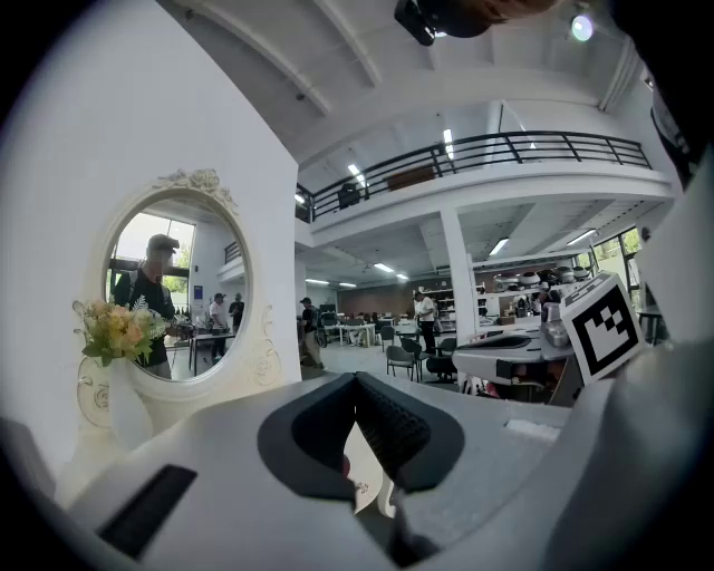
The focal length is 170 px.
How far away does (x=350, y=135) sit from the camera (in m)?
3.039

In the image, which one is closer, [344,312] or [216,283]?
[216,283]

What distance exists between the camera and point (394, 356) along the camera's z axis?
2.624 metres

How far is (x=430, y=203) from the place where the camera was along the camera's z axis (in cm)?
214.2

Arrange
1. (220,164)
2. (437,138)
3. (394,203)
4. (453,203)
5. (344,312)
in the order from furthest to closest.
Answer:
(344,312) → (437,138) → (394,203) → (453,203) → (220,164)

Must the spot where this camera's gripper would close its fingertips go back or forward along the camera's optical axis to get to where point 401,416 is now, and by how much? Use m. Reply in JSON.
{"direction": "back", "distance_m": 0.048}

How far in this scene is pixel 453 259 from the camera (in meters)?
2.002

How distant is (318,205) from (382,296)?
11.102 feet

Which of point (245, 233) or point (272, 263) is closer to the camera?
point (245, 233)

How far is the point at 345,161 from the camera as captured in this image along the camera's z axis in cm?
370.4

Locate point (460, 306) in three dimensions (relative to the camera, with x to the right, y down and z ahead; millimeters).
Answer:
(1321, 257, 1950)

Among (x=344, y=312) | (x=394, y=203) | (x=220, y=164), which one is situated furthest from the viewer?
(x=344, y=312)

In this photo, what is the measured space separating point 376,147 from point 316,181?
5.976ft

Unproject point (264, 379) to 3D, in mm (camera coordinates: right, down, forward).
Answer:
(-337, 344, 524)

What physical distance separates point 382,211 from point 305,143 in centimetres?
323.5

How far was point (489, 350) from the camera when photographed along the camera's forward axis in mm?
143

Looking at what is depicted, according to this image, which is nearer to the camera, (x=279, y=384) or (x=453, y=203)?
(x=279, y=384)

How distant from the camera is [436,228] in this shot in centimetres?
273.0

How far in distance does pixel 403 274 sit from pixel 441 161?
333.7 cm

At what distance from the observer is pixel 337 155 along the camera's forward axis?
3.557 metres

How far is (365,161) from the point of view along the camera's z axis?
3678 mm

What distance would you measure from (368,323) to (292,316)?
15.787 ft

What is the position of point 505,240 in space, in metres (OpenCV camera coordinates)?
(3.263, -1.008, 2.907)

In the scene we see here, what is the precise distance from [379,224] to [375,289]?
10.684ft

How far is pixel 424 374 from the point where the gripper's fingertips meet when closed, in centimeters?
335.0

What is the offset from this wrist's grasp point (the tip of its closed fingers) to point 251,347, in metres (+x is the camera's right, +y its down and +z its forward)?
(-0.372, 0.159, 0.396)

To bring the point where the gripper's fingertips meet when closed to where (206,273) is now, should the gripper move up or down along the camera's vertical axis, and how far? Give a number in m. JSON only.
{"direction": "up", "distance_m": 0.093}
